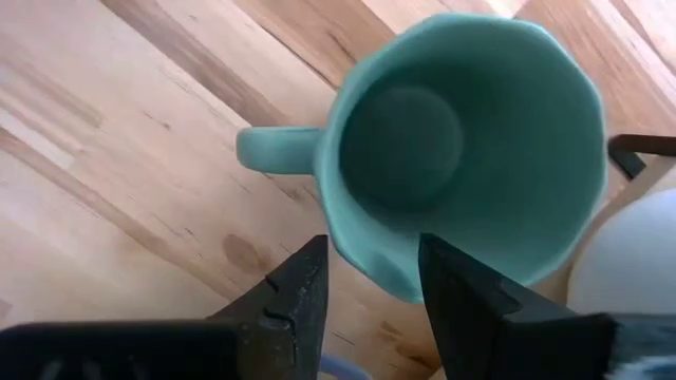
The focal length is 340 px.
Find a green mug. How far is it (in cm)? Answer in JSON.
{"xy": [464, 148], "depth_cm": 18.0}
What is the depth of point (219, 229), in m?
0.20
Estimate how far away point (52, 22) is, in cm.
17.6
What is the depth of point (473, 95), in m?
0.15
